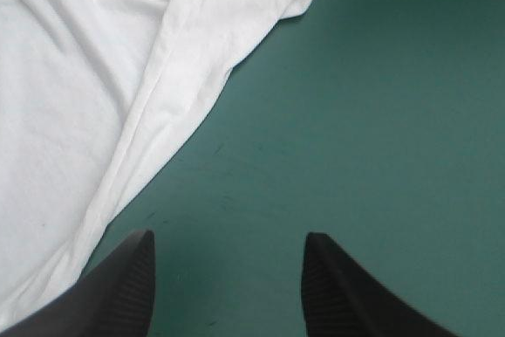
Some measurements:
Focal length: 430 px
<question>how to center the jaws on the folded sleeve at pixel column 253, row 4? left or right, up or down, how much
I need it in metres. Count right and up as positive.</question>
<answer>(0.025, 0.056)</answer>
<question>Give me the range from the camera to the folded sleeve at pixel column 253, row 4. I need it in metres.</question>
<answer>0.425</answer>
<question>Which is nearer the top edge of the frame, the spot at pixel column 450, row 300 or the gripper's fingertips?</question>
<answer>the gripper's fingertips</answer>
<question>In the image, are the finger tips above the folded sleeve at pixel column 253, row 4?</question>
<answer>no</answer>
